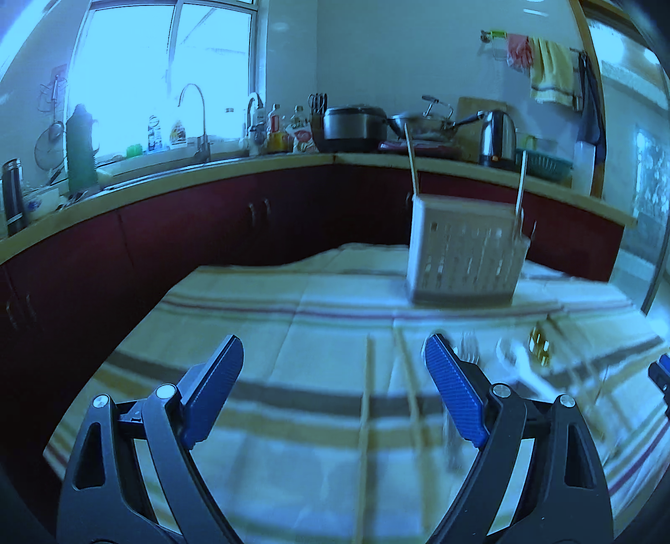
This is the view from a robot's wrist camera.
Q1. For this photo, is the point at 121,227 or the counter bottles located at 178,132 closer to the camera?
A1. The point at 121,227

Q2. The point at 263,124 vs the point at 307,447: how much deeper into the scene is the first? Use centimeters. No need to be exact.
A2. 94 centimetres

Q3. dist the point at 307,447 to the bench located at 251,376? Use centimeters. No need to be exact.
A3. 10 centimetres

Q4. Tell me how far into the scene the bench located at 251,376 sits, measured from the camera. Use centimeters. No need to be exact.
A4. 24 centimetres

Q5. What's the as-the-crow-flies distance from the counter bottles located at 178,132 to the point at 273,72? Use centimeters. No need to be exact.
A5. 69 centimetres

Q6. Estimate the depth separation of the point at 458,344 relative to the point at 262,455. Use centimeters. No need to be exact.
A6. 11 centimetres

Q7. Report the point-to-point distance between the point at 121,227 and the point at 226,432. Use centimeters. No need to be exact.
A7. 50 centimetres

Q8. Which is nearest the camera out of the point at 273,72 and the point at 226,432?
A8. The point at 226,432

